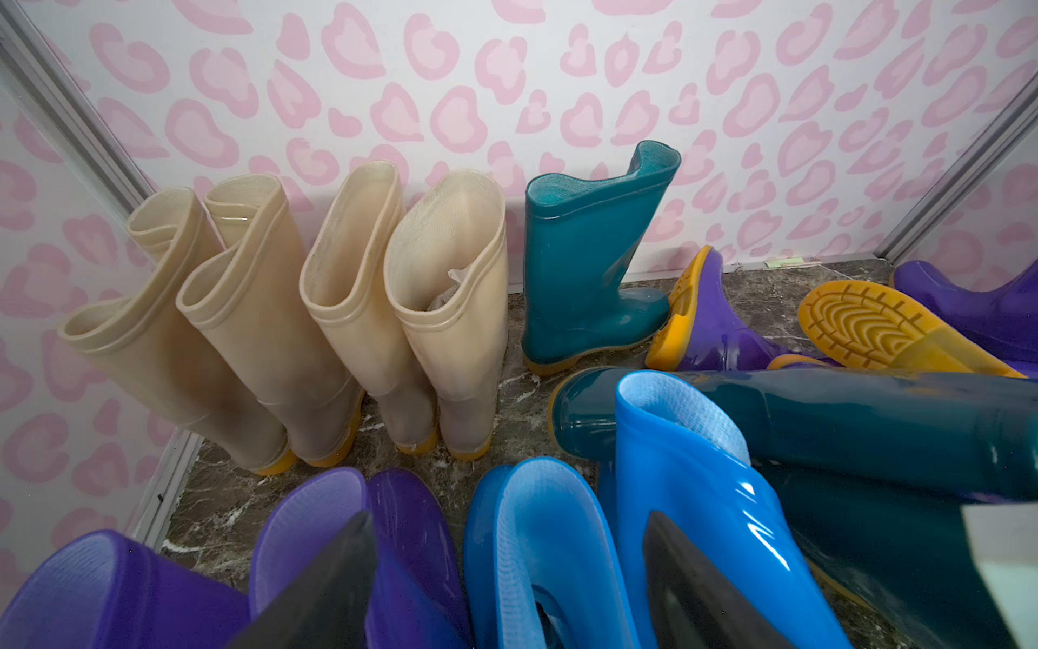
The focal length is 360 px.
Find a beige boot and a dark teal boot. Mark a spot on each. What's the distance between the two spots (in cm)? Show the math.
Beige boot: at (448, 235), depth ~ 33.5 cm
Dark teal boot: at (589, 219), depth ~ 32.1 cm
Difference in the image plane ~ 12.7 cm
Depth difference = 33.5 - 32.1 = 1.4 cm
Distance = sqrt(difference in the image plane**2 + depth difference**2) = sqrt(12.7**2 + 1.4**2) = 12.8 cm
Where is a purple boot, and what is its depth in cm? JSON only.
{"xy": [106, 596], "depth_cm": 12.8}
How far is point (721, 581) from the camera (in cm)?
6.8
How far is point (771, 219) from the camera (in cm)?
62.1
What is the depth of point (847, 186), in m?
0.59
